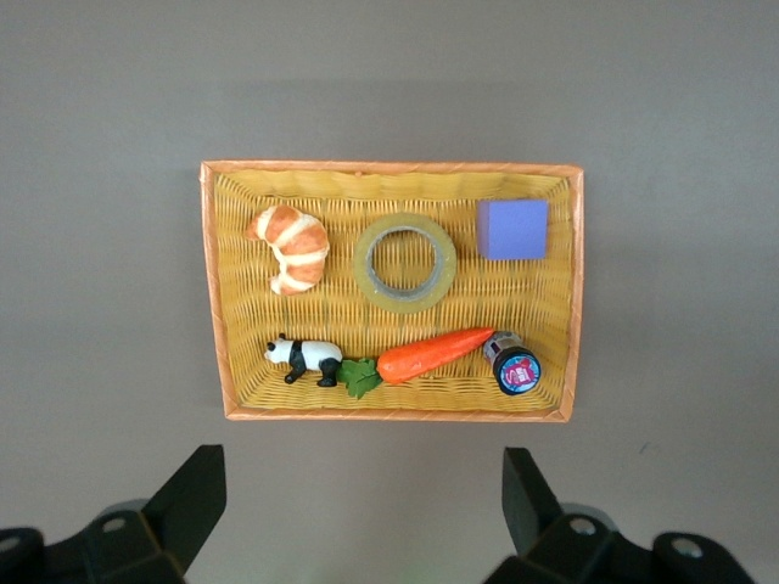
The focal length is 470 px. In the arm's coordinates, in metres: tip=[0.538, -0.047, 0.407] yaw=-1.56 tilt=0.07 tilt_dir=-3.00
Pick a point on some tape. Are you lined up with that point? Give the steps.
Tape: pixel (391, 298)
Going straight down, the gripper lands at: (380, 301)
Error right in the image ≈ 0.012 m
Error up in the image ≈ 0.004 m
Image right, in the arm's axes = (cos(yaw), sin(yaw)) = (cos(-1.56), sin(-1.56)) = (0.011, -1.000)
Image up, in the arm's axes = (-sin(yaw), cos(yaw)) = (1.000, 0.011)
Move = error right × image right + error up × image up = 0.012 × (0.011, -1.000) + 0.004 × (1.000, 0.011) = (0.004, -0.012) m
New position = tip + move = (0.538, -0.047) + (0.004, -0.012) = (0.542, -0.059) m
Length of the move = √(0.004² + (-0.012)²) = 0.013 m
Lined up (within 0.02 m)? 0.013 < 0.02, so yes
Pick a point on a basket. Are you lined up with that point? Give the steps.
Basket: pixel (528, 297)
Going straight down, the gripper lands at: (380, 301)
Error right in the image ≈ 0.176 m
Error up in the image ≈ -0.006 m
Image right, in the arm's axes = (cos(yaw), sin(yaw)) = (cos(-1.56), sin(-1.56)) = (0.011, -1.000)
Image up, in the arm's axes = (-sin(yaw), cos(yaw)) = (1.000, 0.011)
Move = error right × image right + error up × image up = 0.176 × (0.011, -1.000) + (-0.006) × (1.000, 0.011) = (-0.004, -0.176) m
New position = tip + move = (0.538, -0.047) + (-0.004, -0.176) = (0.534, -0.223) m
Length of the move = √((-0.004)² + (-0.176)²) = 0.176 m
Lined up (within 0.02 m)? 0.176 ≥ 0.02, so no
